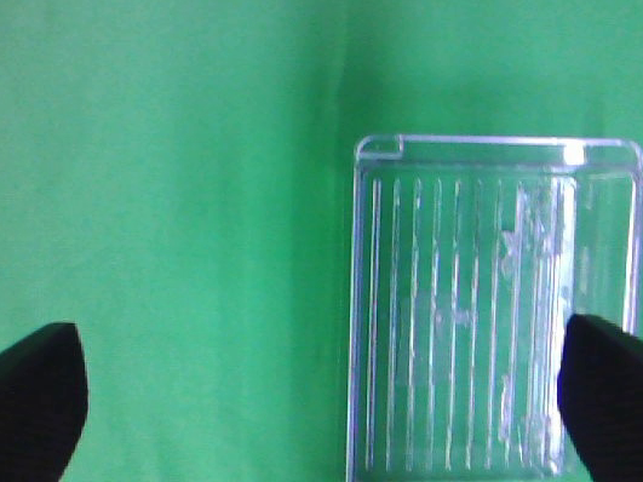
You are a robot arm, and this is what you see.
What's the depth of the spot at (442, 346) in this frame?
33 cm.
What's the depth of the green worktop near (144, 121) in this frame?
30 cm.
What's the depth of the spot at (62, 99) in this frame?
30 cm.
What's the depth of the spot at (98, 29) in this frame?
29 cm.
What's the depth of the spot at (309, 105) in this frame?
31 cm.
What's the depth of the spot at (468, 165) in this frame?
32 cm.
